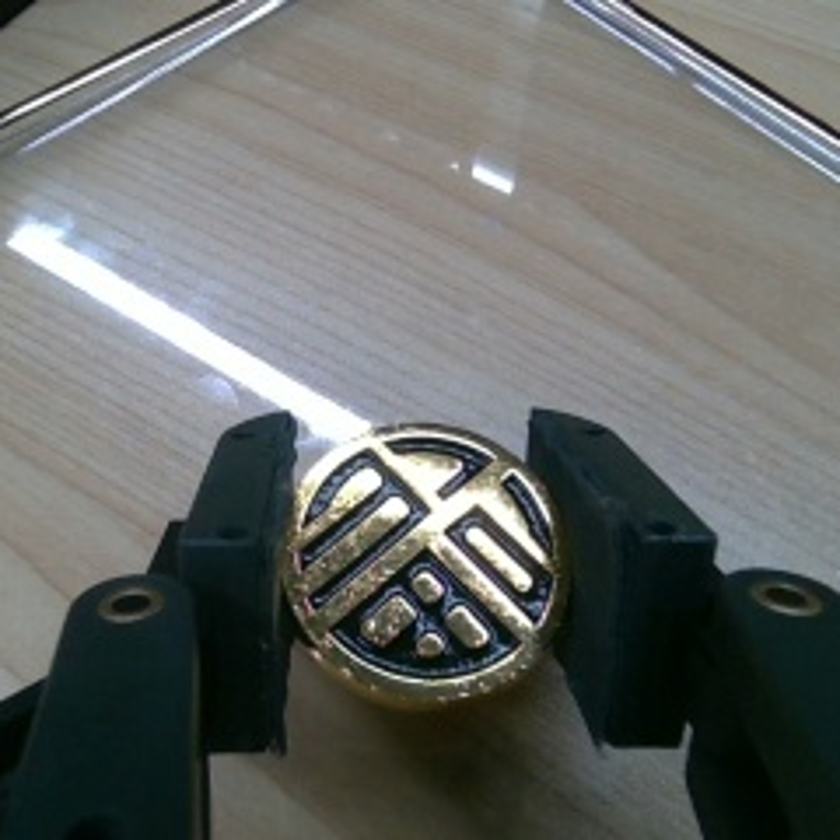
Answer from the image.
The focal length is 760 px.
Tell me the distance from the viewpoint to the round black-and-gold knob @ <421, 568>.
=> approximately 7.8cm
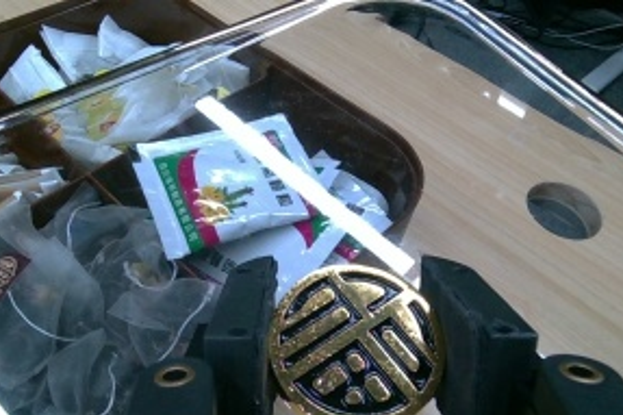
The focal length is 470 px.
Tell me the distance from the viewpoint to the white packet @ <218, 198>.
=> approximately 21.6cm
